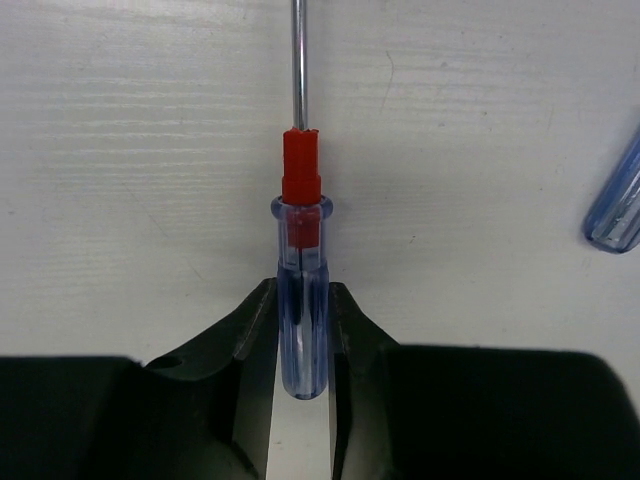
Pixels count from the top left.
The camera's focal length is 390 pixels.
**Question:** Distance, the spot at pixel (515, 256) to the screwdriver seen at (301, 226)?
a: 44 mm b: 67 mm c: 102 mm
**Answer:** c: 102 mm

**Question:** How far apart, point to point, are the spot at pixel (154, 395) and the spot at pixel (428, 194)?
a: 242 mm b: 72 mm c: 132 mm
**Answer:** c: 132 mm

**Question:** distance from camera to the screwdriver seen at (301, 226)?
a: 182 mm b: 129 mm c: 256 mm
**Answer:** b: 129 mm

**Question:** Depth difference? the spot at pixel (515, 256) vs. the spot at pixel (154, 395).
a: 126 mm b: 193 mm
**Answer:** a: 126 mm

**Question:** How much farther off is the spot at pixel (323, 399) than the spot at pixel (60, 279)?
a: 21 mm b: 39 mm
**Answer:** b: 39 mm

